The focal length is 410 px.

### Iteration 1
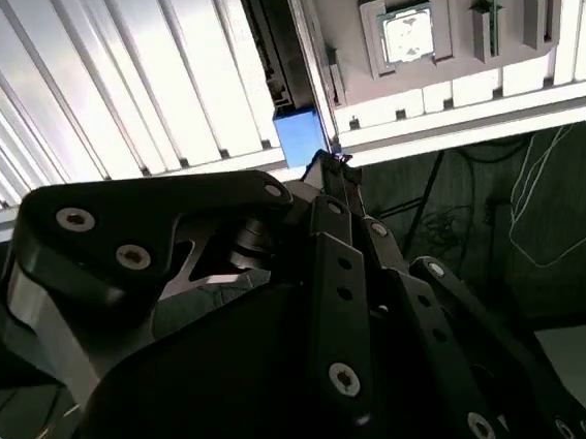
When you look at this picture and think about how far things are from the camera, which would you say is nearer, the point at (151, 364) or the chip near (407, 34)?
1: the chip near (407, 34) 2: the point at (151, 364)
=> 2

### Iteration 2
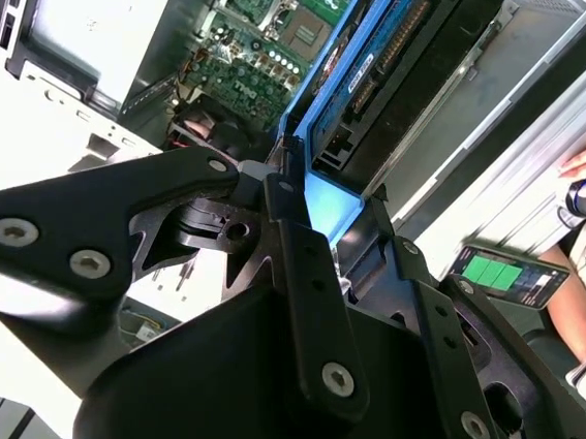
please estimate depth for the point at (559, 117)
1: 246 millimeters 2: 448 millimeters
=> 2
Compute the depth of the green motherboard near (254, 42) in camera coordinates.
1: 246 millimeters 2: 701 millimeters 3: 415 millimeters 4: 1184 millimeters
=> 3

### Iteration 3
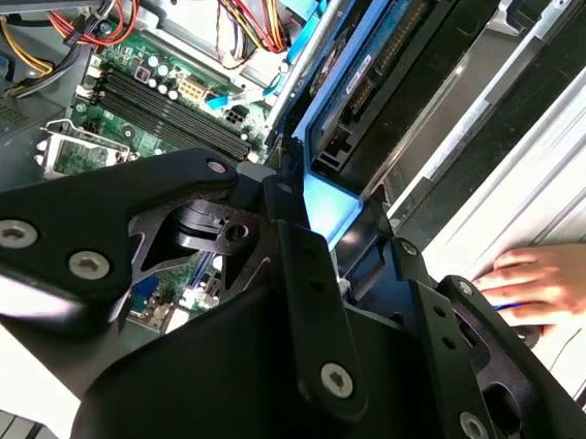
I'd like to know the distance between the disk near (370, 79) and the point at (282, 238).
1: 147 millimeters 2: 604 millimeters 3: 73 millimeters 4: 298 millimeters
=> 3
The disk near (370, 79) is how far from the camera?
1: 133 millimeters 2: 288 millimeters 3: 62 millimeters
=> 1
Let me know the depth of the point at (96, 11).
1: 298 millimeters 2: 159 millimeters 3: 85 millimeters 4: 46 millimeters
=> 1
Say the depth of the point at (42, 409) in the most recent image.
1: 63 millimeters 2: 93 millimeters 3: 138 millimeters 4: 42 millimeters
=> 1
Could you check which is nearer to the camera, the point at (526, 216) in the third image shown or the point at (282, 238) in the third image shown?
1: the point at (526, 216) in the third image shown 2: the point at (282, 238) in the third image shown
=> 2

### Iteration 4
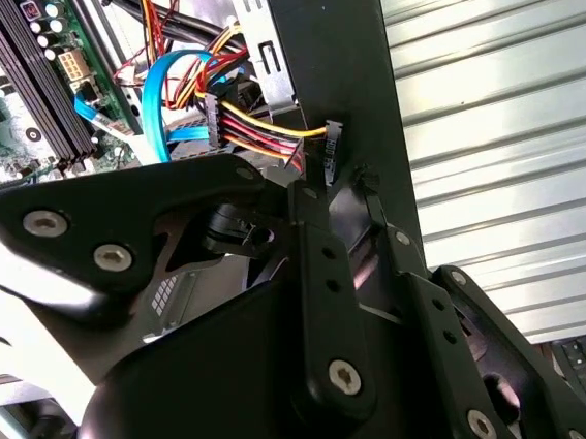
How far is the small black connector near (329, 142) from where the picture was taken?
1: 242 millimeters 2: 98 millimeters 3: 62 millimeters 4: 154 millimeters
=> 4
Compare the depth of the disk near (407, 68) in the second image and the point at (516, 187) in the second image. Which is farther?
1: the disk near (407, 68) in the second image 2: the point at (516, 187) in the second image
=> 2
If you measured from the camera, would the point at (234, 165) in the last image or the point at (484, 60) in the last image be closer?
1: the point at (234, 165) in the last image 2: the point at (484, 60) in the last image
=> 1
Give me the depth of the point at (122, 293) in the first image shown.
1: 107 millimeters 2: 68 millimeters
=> 2
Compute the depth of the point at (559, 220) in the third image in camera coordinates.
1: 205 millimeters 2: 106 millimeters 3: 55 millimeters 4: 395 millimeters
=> 4
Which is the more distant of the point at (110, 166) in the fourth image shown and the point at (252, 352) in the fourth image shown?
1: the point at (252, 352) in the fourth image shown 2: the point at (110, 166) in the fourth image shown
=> 2
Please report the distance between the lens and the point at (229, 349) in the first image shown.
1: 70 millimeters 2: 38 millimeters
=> 1
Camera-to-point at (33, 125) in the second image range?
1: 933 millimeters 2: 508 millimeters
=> 2
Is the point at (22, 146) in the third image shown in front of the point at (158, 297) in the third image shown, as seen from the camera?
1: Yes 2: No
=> 1
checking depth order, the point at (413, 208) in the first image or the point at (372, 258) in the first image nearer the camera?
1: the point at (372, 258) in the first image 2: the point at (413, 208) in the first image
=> 1
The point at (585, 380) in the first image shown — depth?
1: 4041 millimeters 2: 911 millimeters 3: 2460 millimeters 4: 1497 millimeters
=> 4
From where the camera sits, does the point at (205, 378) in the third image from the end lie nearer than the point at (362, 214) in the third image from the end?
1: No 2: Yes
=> 2
